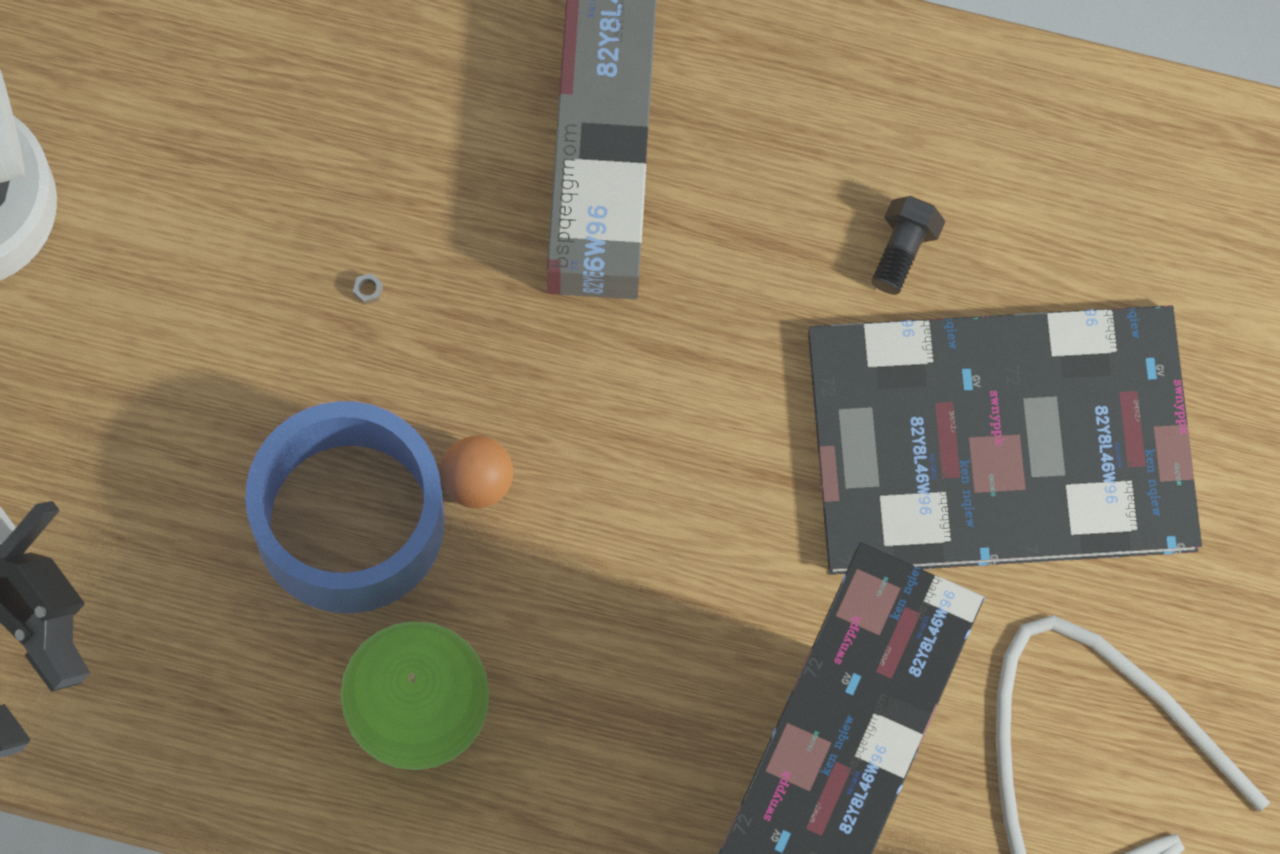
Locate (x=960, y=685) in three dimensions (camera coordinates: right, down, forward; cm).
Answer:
(15.3, 12.4, 161.8)

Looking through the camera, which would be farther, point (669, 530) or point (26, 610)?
point (669, 530)

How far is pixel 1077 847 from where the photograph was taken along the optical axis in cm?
159.7

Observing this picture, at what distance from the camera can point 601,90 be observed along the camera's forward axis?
65.50 inches

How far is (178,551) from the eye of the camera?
1.628 m

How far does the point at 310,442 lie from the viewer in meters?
1.623

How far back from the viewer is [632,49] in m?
1.670

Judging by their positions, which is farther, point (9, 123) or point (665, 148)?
point (665, 148)

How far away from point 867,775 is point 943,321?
332 mm

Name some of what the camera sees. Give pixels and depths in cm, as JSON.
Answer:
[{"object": "ball", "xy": [476, 472], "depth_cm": 160.7}, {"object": "book", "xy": [1004, 438], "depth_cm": 164.2}]

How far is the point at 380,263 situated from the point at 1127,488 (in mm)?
382

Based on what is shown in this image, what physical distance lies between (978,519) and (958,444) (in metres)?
0.039

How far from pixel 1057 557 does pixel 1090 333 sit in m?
0.113

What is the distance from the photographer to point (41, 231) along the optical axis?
1655 mm

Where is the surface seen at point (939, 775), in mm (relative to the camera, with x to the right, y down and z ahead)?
(142, 165, 1605)

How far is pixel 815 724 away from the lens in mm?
1402

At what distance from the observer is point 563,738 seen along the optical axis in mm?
1606

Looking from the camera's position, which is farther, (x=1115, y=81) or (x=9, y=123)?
(x=1115, y=81)
